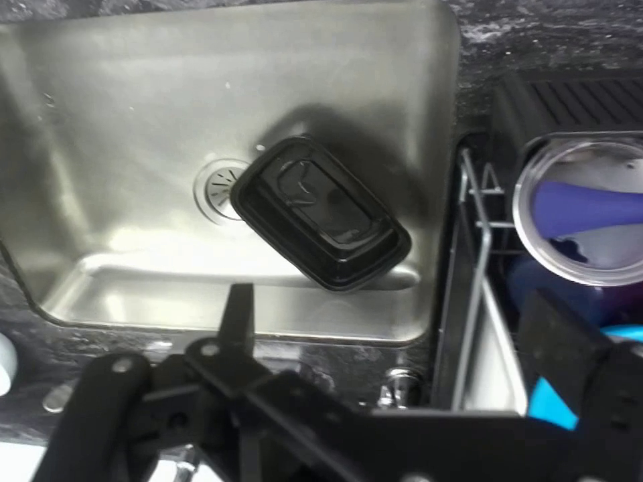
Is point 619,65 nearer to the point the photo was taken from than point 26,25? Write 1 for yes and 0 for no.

1

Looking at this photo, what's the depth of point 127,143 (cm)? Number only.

64.9

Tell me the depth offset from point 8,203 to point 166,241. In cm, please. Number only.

11.9

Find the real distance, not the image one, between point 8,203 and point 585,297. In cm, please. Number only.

65.3

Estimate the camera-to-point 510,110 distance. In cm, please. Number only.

32.6

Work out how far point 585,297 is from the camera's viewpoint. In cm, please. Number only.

30.0

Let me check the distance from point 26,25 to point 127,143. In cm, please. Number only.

17.2

